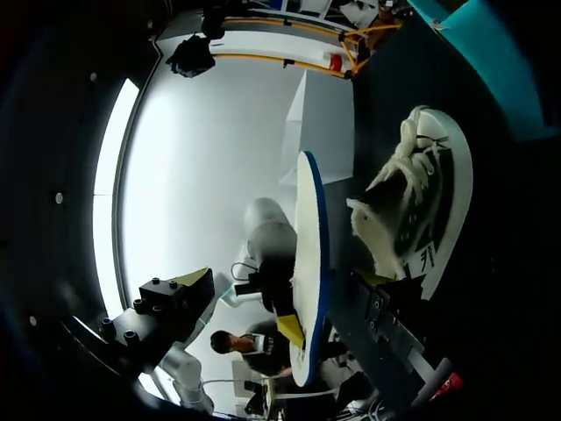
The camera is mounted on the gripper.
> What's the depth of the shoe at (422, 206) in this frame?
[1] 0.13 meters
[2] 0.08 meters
1
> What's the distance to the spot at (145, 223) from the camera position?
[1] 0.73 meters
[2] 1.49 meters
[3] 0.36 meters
2
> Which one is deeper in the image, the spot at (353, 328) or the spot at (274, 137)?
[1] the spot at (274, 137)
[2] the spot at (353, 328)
1
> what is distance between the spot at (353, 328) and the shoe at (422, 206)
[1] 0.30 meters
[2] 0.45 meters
1
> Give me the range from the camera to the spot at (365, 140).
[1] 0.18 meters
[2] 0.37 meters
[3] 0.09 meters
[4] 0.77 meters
2
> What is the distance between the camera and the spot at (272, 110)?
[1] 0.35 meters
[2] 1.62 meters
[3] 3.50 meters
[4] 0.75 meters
2
